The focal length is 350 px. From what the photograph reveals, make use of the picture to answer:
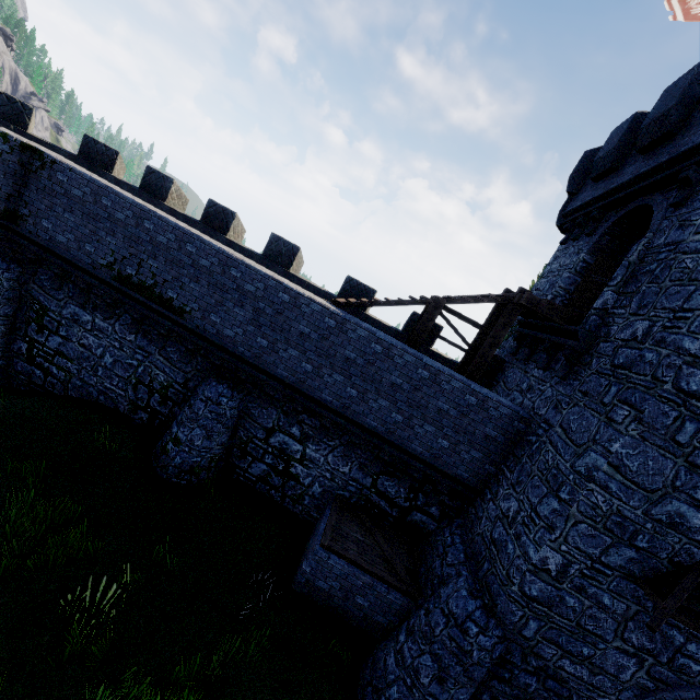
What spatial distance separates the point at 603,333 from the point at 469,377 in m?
3.54

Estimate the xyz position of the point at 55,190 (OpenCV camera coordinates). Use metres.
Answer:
(-8.92, -4.81, 10.59)

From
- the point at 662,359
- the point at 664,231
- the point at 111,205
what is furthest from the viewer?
the point at 111,205

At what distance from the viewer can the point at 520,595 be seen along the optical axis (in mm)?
7219

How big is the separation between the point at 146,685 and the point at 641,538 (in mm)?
9210

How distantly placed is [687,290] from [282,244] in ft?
40.3

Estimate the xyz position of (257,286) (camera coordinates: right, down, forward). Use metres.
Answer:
(-2.68, -1.86, 10.15)

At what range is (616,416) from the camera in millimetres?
6887

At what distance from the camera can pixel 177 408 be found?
1156cm

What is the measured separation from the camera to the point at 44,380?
12.2 meters

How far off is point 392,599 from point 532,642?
3.18m

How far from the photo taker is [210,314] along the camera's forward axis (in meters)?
10.5

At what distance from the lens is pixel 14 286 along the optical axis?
11.5 m

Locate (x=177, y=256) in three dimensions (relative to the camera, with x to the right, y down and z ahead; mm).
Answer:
(-5099, -2768, 10359)

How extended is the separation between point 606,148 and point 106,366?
18914 millimetres

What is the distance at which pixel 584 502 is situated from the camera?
6.80 meters

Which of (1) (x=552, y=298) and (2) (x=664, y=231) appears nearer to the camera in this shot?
(2) (x=664, y=231)

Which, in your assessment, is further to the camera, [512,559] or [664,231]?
[664,231]

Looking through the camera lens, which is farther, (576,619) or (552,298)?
(552,298)

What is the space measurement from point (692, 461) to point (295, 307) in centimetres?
923

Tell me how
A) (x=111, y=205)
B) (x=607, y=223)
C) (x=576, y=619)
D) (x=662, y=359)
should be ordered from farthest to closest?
(x=607, y=223), (x=111, y=205), (x=576, y=619), (x=662, y=359)

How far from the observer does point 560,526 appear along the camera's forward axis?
6.96 metres

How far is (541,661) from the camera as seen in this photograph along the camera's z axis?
24.0 ft
